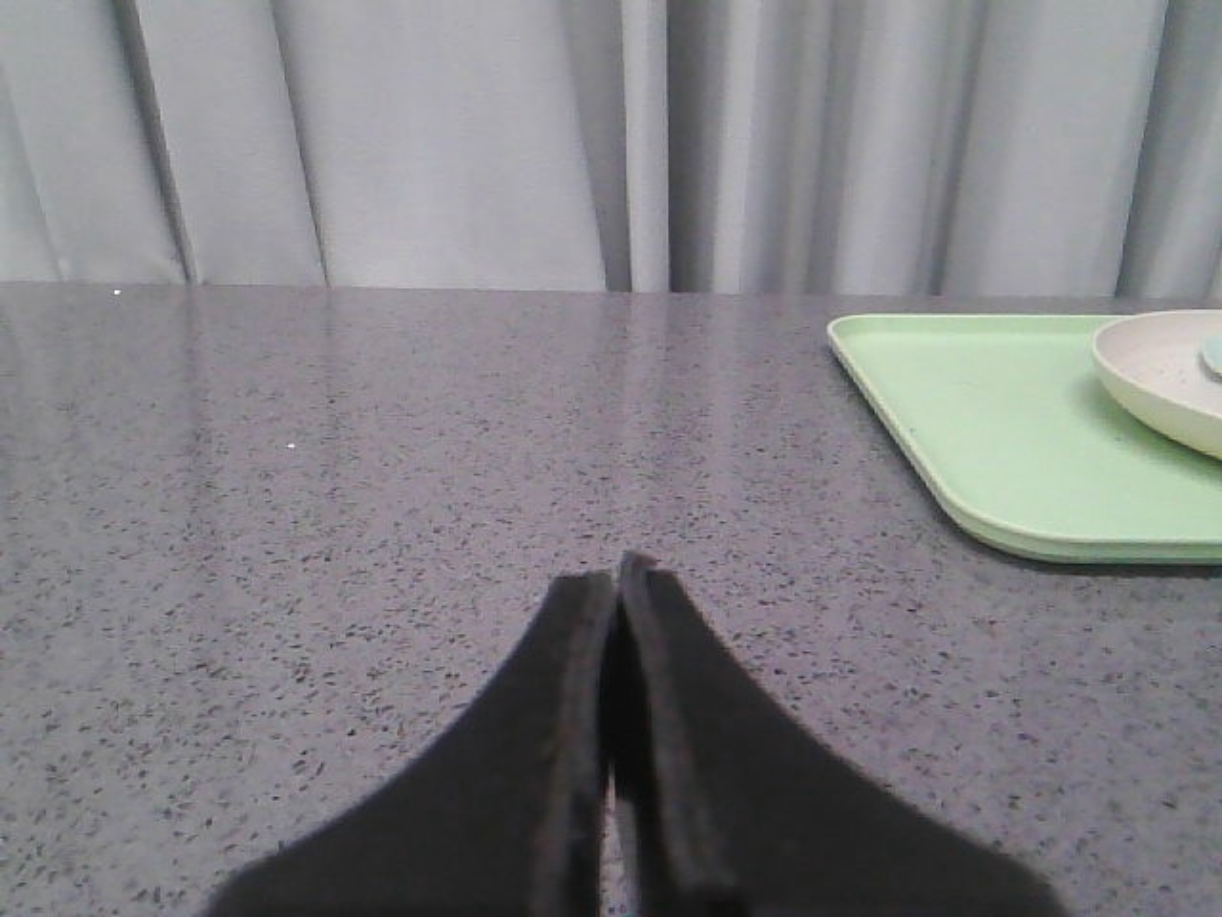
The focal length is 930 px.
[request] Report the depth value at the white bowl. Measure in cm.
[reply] 46.1
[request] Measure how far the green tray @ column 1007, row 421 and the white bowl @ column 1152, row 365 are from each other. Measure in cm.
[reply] 10.3
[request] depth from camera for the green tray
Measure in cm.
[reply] 41.6
